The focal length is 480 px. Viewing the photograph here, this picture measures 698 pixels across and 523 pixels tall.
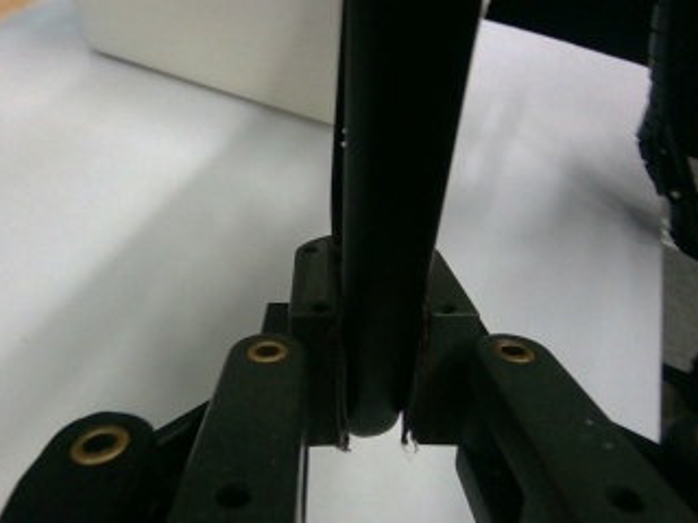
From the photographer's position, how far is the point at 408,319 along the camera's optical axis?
2.98 inches

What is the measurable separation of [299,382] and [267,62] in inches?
10.47

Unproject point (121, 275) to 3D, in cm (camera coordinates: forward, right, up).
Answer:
(22.5, -11.2, -0.7)

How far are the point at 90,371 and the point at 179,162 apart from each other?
0.450 ft

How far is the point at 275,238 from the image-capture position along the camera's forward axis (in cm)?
25.3

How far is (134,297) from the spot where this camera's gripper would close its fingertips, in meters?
0.15

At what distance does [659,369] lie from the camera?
0.776 feet

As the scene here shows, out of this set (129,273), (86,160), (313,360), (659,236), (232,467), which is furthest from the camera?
(659,236)

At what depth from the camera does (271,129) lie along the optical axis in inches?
12.13

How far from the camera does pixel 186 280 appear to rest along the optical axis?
0.752 feet

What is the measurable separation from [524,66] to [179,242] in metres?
0.32

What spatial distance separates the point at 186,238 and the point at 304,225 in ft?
0.21

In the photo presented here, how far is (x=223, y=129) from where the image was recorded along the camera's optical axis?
30.3 centimetres

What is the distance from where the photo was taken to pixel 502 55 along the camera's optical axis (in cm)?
40.8

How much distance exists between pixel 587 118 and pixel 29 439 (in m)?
0.40

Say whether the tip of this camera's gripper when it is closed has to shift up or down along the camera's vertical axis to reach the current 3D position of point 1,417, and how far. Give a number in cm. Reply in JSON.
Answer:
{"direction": "down", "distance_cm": 5.4}

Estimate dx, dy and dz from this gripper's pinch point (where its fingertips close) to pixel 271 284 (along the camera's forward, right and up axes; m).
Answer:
(0.120, -0.041, -0.004)

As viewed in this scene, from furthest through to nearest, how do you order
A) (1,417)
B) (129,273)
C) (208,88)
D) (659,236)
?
(208,88), (659,236), (129,273), (1,417)

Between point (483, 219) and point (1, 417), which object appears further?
point (483, 219)

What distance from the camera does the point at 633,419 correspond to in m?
0.22

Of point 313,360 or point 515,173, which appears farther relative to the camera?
point 515,173

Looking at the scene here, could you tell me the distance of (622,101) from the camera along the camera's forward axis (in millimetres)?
385

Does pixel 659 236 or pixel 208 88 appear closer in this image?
pixel 659 236

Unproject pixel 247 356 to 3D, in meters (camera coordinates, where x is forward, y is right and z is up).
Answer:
(0.073, -0.016, -0.015)

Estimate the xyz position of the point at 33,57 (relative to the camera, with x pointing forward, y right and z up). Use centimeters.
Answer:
(32.9, -23.0, 14.9)

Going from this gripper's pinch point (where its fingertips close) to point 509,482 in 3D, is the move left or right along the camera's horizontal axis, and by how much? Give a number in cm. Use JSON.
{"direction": "right", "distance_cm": 2.1}
